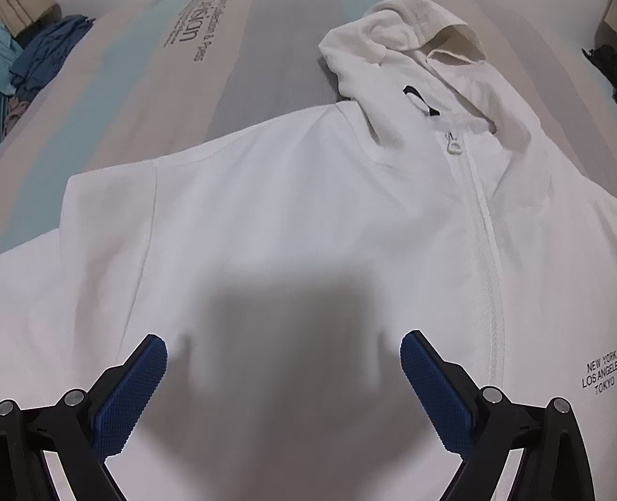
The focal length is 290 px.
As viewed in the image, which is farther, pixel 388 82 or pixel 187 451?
pixel 388 82

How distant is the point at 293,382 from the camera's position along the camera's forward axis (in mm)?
128

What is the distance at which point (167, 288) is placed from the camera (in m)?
0.148

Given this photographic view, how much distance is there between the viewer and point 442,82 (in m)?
0.247

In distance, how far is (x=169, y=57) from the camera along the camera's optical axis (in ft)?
0.974

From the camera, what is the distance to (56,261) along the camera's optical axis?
154 millimetres

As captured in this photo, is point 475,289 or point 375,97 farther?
point 375,97

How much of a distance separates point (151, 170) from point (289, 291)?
133mm

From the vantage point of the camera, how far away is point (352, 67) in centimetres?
21.7

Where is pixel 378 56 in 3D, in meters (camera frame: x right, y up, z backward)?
(0.078, 0.204, -0.250)

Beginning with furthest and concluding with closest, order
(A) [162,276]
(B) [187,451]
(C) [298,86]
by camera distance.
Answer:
(C) [298,86] → (A) [162,276] → (B) [187,451]

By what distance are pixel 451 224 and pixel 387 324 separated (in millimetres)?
79

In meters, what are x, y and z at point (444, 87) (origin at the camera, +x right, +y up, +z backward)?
(0.146, 0.171, -0.245)

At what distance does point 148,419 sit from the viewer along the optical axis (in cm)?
11.5

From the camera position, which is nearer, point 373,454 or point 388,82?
point 373,454

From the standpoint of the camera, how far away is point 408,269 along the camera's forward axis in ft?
0.510

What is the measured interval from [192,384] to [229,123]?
215 mm

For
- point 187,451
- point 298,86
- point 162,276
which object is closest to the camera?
point 187,451

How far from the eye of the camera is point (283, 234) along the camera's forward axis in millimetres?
161

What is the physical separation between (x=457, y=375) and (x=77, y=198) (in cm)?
21.2

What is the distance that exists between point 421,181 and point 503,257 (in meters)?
0.075

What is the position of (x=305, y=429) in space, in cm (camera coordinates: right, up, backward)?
(0.0, -8.4, -11.9)

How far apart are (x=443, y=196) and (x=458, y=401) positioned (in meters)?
0.137
